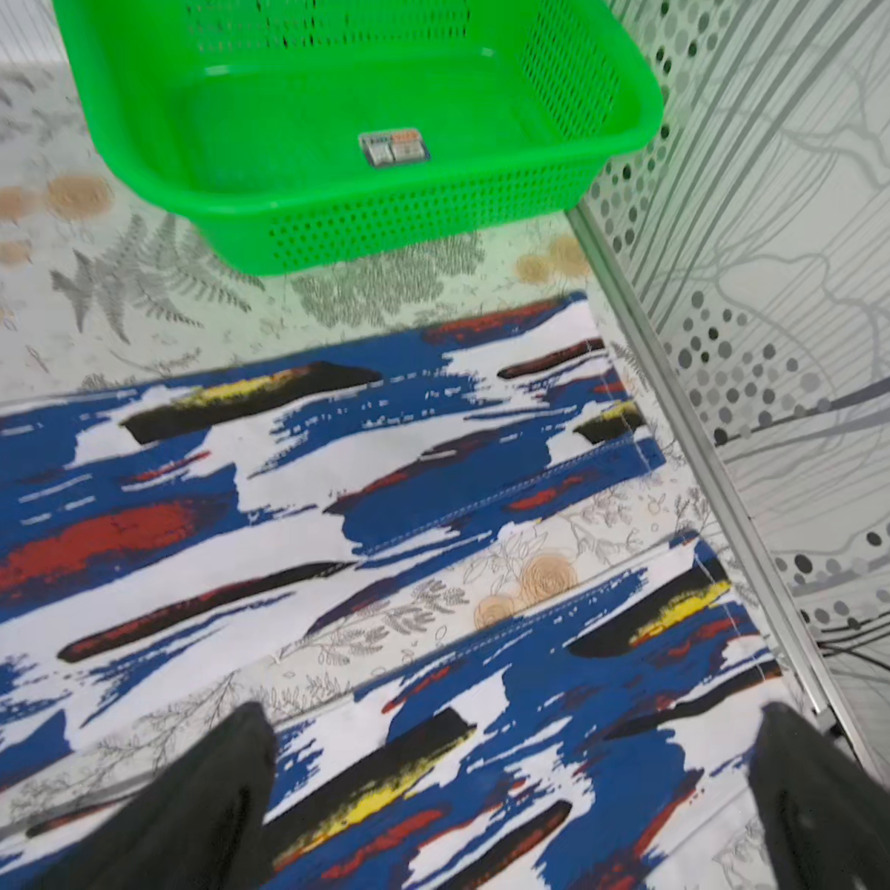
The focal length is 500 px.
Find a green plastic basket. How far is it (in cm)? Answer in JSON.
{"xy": [235, 97], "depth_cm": 40.8}
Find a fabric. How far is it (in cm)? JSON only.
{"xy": [72, 554], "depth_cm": 27.3}
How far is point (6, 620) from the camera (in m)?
0.257
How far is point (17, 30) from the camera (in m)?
0.388
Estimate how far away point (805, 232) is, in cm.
33.5
